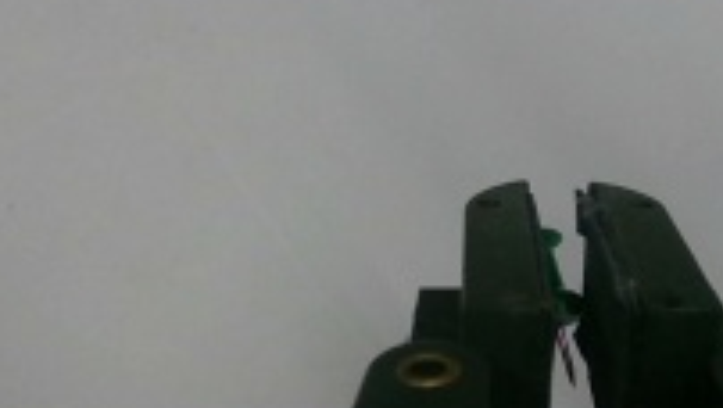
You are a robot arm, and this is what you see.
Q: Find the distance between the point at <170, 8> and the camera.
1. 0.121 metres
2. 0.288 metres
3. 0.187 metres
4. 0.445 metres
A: 3
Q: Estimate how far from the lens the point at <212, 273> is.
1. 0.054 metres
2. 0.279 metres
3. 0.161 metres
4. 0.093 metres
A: 3
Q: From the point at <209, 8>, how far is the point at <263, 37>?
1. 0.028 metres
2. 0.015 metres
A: 2
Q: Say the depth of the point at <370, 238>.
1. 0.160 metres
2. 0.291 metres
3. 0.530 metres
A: 1
